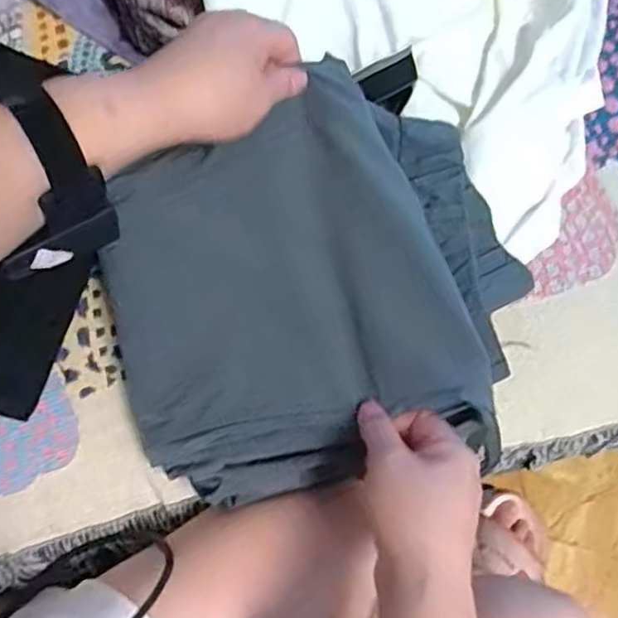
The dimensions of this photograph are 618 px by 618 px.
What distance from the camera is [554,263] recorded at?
508mm

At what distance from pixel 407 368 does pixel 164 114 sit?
0.663ft

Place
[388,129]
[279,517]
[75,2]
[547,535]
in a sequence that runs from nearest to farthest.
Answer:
[279,517], [388,129], [75,2], [547,535]

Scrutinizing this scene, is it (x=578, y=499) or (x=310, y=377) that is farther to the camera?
(x=578, y=499)

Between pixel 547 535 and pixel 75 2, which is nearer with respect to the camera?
pixel 75 2

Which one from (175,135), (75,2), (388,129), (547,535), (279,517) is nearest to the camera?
(175,135)

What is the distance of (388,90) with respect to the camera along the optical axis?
0.507m

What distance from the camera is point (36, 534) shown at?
1.475 feet

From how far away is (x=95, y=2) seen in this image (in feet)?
1.827

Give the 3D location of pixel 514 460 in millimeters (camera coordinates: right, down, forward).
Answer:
(156, 115, 502)

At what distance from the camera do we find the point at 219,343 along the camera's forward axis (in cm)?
43.3

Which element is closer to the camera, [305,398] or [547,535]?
[305,398]

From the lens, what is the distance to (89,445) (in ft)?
1.493

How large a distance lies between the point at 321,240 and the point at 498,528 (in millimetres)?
554

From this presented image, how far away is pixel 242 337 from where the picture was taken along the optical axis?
17.03 inches

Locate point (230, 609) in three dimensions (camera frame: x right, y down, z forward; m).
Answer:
(-0.046, 0.177, 0.384)

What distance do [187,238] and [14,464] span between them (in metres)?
0.197

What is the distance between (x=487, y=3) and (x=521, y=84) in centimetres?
8.3

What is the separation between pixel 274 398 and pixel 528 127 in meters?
0.281

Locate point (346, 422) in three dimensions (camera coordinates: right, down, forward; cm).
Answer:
(2.3, 7.0, 40.3)

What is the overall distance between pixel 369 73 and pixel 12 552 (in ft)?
1.405

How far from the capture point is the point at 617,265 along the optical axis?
50.7 cm

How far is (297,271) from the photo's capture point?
436 millimetres
